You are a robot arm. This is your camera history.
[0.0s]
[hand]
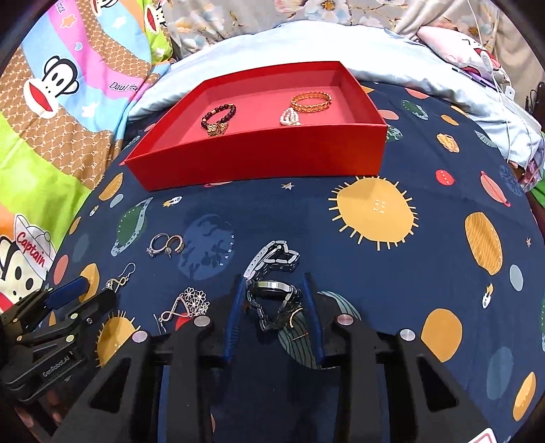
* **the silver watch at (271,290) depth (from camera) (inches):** 4.4
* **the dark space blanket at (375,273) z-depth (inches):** 4.7
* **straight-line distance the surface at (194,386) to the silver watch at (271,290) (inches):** 2.8
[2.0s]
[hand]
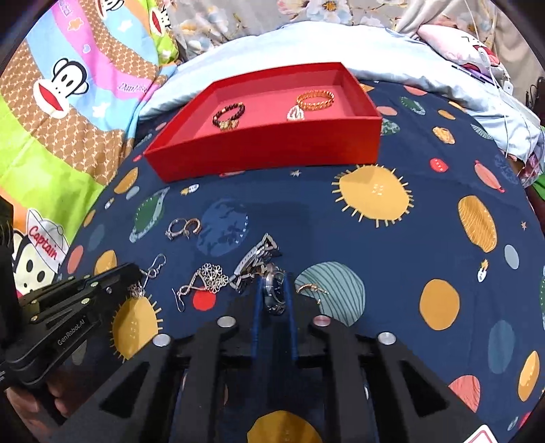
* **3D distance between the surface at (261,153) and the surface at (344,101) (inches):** 7.4
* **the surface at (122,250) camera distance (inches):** 7.5
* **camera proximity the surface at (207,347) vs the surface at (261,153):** surface at (207,347)
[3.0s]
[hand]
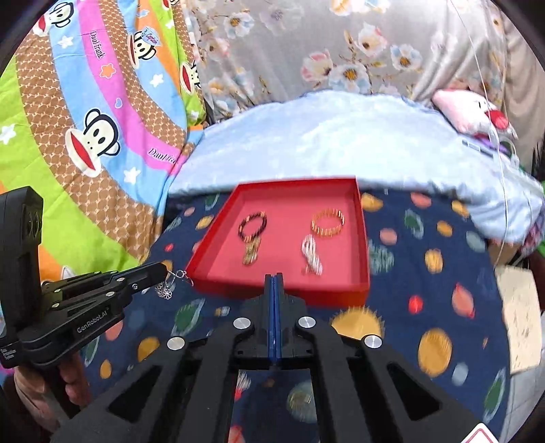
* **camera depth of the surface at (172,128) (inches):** 26.7
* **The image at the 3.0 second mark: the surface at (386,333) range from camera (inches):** 7.9
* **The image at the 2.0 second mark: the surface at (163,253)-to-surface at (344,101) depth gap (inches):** 3.4
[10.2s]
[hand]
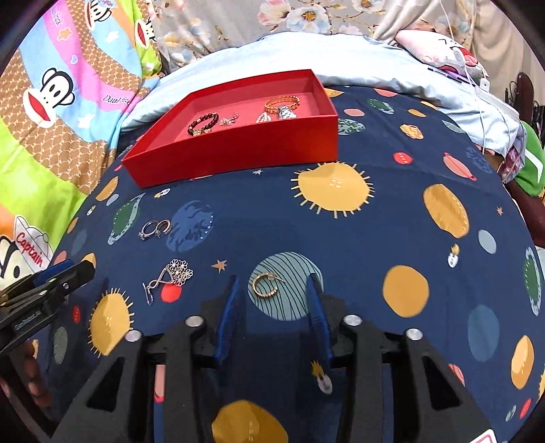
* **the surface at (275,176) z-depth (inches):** 7.5
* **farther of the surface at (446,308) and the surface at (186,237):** surface at (186,237)
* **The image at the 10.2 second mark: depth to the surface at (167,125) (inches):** 11.0
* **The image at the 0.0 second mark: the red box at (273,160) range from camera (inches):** 6.3
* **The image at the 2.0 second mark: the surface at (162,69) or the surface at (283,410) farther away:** surface at (162,69)
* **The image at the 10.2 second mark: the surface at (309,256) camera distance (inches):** 5.6
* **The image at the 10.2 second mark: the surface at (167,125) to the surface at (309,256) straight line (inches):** 11.9
